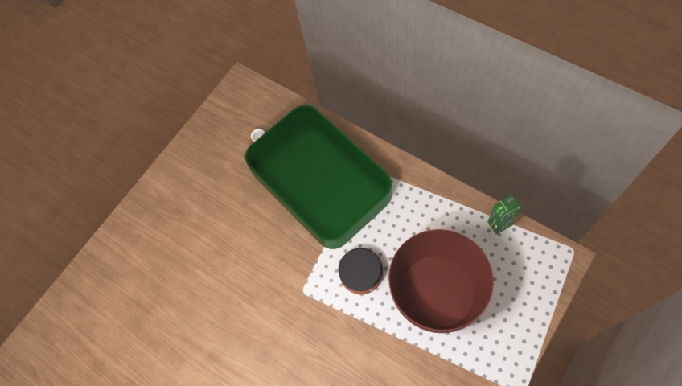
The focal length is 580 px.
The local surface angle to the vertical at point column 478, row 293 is 22°.
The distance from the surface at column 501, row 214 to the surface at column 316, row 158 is 0.40 m.
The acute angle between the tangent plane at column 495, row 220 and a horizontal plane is 90°.
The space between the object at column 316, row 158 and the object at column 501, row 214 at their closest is 0.20 m.
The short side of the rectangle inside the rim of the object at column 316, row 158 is 0.18 m.
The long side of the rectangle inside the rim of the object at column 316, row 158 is 0.27 m.
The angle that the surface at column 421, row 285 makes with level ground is 0°.
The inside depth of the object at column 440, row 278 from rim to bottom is 0.09 m.
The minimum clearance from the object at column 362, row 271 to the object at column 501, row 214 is 0.23 m.
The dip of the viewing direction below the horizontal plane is 66°.
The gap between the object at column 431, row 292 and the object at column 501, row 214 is 0.07 m.
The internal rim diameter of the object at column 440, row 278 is 0.18 m.
